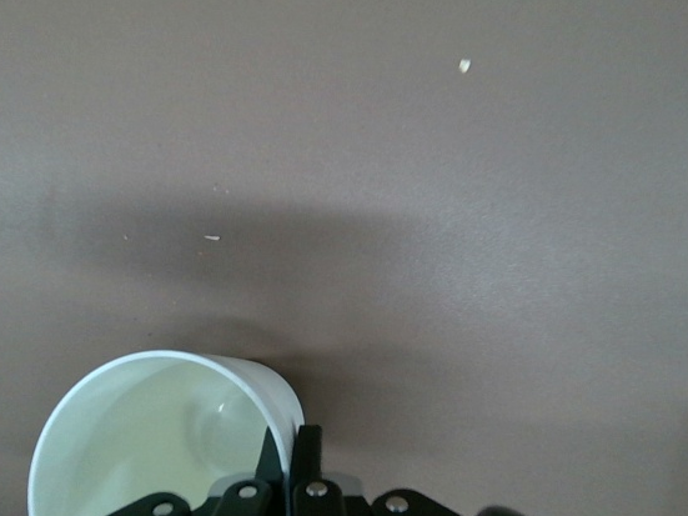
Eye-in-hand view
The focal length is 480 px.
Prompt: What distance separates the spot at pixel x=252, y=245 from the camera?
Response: roughly 208mm

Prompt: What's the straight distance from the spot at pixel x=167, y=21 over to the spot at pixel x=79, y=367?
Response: roughly 158mm

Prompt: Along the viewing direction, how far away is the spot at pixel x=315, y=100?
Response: roughly 206mm

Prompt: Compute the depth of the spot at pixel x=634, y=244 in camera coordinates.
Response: roughly 202mm

